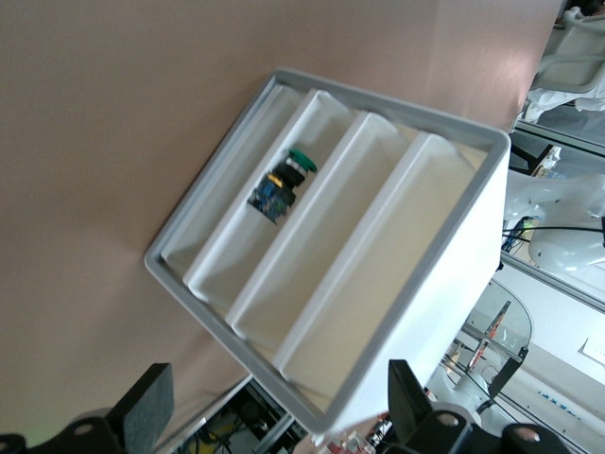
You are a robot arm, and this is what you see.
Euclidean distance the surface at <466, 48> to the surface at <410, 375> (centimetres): 87.2
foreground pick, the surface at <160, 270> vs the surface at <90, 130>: surface at <90, 130>
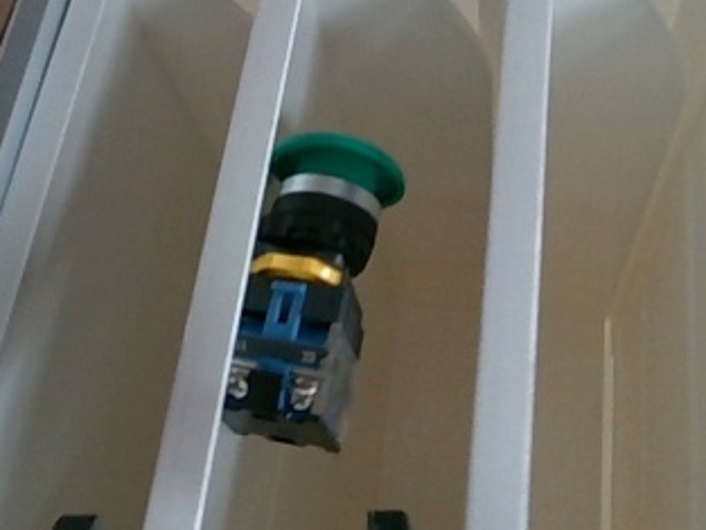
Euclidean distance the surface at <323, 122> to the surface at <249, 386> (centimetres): 10.1
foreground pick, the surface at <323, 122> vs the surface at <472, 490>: surface at <472, 490>
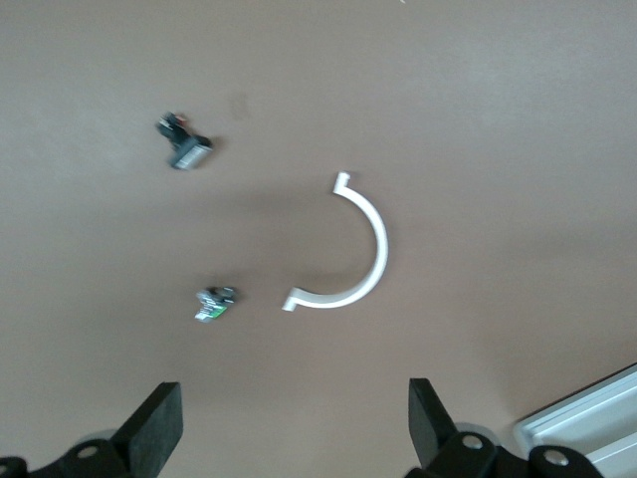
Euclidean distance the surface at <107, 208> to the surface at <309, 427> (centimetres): 42.7
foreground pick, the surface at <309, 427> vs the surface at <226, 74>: surface at <226, 74>
